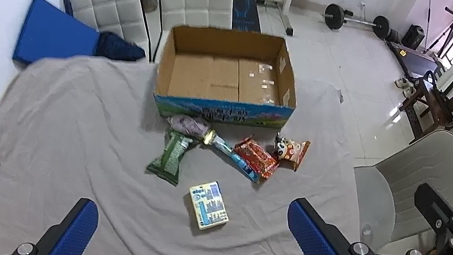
Which horizontal direction does the purple pouch take toward the panda snack bag at 292,151 in this image, right or left? right
Given the small blue-and-white carton at 208,205, is the green packet at 170,156 down or up from it in the picture? up
Taking the green packet at 170,156 as reference, does the panda snack bag at 292,151 lie to the right or left of it in the picture? right
